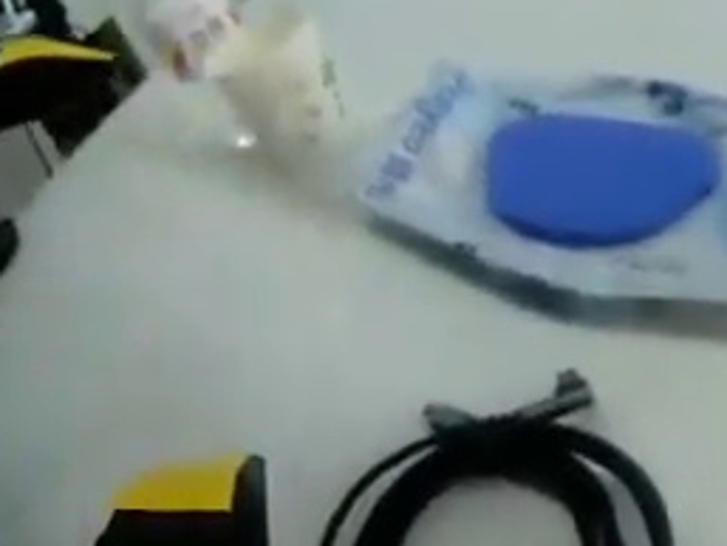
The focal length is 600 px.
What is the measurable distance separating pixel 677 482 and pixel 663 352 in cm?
4.8

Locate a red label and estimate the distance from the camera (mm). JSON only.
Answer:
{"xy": [185, 4], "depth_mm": 335}

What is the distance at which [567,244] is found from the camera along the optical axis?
0.737ft

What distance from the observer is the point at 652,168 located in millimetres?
224

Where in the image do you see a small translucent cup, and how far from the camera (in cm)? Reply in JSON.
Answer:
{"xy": [281, 80], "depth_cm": 30.9}

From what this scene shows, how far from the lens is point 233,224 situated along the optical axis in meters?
0.355

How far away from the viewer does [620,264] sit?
205 mm

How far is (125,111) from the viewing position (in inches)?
23.28

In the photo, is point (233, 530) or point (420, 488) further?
point (420, 488)

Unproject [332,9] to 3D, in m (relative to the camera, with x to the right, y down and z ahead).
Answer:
(-0.038, -0.234, 0.511)

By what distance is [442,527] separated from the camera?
0.188 m

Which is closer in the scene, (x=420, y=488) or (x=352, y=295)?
(x=420, y=488)

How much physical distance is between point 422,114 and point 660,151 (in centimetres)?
12.1

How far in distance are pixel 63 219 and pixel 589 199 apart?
0.453 m

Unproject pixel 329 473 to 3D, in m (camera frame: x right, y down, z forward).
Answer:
(-0.016, 0.076, 0.221)

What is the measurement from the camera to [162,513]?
85 mm

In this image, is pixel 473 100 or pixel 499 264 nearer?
pixel 499 264

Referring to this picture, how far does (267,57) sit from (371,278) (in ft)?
0.423

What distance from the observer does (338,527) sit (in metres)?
0.196
